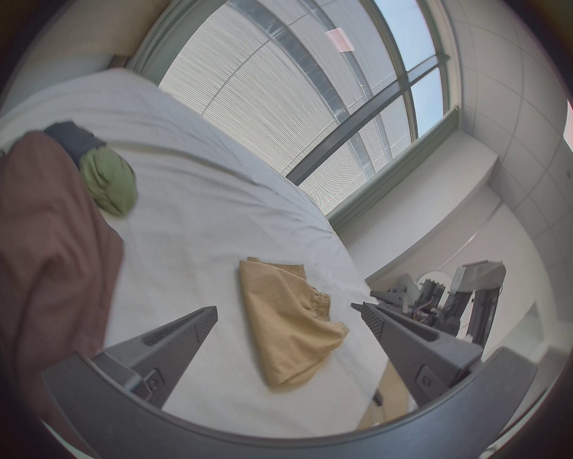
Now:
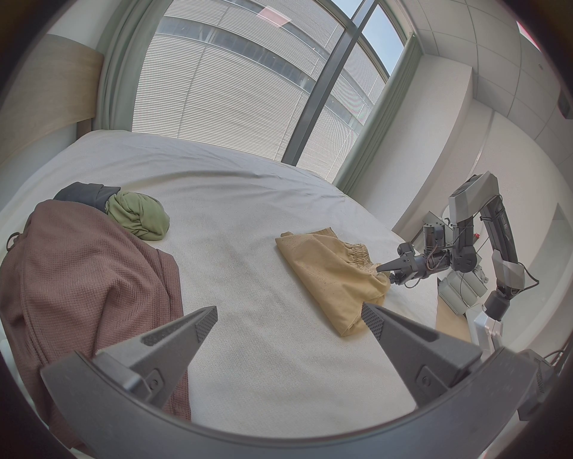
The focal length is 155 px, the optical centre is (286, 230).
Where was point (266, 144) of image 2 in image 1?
[280, 154]
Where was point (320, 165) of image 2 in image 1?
[321, 194]
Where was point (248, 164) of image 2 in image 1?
[251, 168]
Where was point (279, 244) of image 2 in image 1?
[241, 268]
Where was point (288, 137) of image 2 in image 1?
[302, 156]
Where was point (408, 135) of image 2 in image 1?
[413, 197]
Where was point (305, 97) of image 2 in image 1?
[334, 125]
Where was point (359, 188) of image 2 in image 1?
[349, 230]
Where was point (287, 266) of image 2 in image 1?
[240, 294]
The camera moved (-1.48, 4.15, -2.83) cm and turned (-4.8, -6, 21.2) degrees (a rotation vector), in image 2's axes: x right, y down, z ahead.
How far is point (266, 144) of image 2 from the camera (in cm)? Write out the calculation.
Same point in image 1: (280, 154)
Lens distortion: too large to triangulate
Depth by eye ≈ 131.3 cm
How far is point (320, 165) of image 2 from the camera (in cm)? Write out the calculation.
Same point in image 1: (321, 194)
Lens distortion: small
Corrected for the turn = (321, 194) rotated by (4.8, 6, -21.2) degrees = (320, 165)
Shift in x = 320 - 320 = 0 px, too small to triangulate
Depth by eye ≈ 169.1 cm
